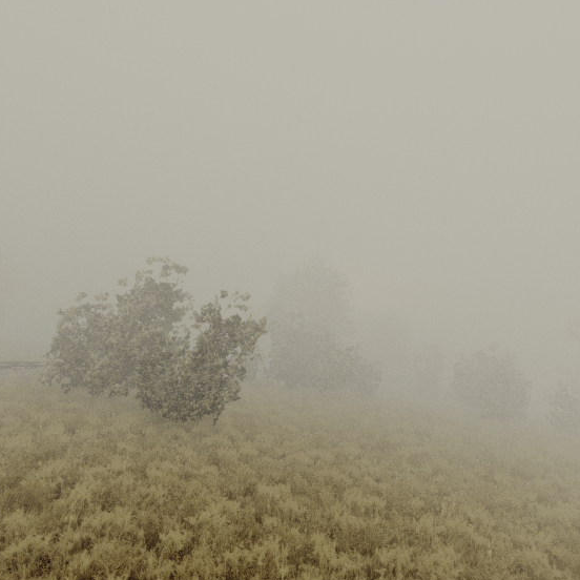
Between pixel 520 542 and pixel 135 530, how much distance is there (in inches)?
311

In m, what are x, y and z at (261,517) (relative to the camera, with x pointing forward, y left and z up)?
(7.05, 0.63, -4.92)

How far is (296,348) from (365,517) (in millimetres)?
25930

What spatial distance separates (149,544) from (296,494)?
3.93 m

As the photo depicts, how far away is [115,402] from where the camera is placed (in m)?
16.5

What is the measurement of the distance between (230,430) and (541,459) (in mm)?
13272

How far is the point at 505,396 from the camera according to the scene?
2913cm

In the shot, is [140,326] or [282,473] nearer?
[282,473]

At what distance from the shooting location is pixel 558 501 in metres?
10.0

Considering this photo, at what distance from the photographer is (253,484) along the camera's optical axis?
8512 millimetres

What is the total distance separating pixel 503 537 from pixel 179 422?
1053 centimetres

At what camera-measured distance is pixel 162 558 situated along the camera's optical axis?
507 cm

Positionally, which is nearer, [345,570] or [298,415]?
[345,570]

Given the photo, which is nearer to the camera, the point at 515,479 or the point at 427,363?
the point at 515,479

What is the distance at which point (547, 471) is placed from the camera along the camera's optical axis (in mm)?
13964

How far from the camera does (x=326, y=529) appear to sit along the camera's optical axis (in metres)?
6.84

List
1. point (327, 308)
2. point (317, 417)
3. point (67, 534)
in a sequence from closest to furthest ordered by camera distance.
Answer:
point (67, 534)
point (317, 417)
point (327, 308)

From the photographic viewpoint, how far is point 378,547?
6158 mm

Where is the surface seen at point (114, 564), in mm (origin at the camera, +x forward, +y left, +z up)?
(4452, 2443, -3827)

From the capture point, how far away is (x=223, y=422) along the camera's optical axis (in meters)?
14.3

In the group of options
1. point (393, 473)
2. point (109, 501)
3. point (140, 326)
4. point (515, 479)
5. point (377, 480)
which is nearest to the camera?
point (109, 501)
